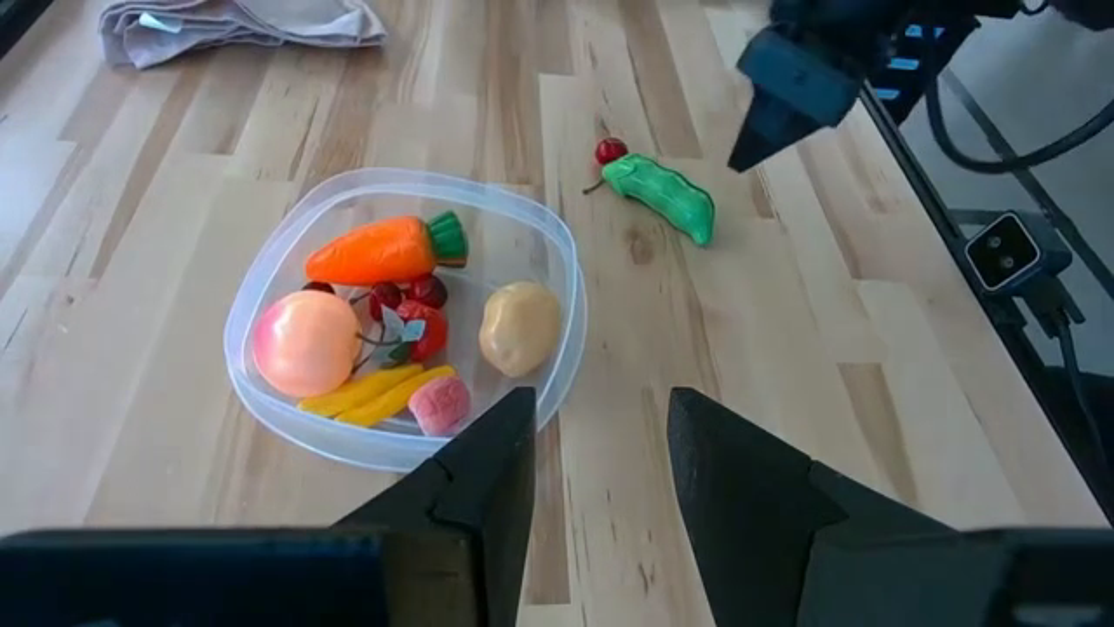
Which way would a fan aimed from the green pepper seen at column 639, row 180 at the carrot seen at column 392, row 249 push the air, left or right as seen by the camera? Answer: left
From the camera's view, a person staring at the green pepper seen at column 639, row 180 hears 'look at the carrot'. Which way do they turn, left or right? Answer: left
